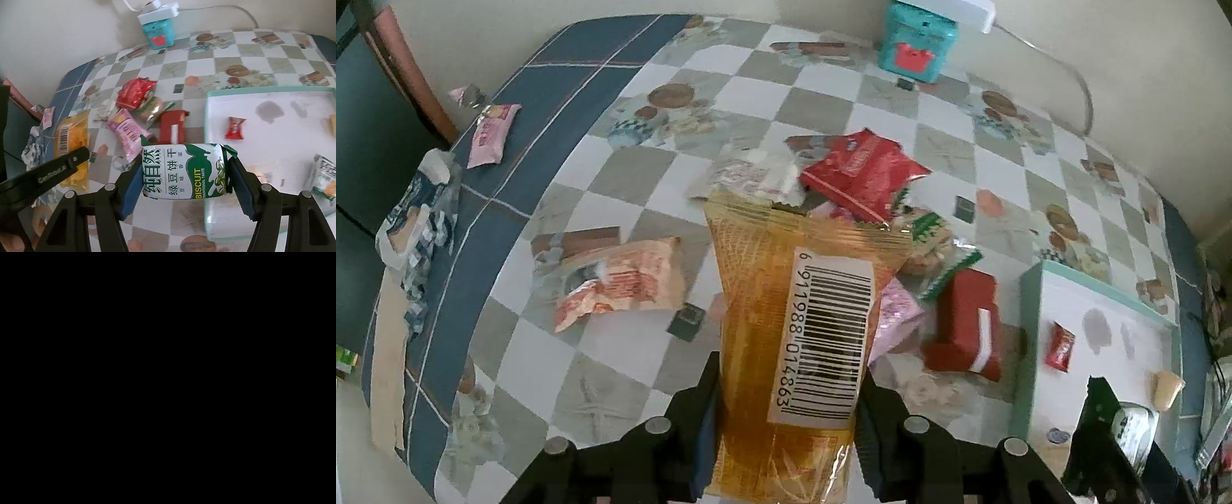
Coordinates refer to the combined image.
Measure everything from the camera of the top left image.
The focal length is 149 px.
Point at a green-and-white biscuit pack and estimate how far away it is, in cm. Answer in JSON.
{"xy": [184, 171], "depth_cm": 9.5}
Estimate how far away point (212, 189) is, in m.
0.090
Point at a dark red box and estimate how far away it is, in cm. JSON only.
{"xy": [172, 128], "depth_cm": 23.3}
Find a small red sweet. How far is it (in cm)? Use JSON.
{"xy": [235, 128], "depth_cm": 21.8}
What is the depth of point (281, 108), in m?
0.230
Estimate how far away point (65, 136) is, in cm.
13.8
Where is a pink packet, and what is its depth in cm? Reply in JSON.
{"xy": [127, 133], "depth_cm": 23.9}
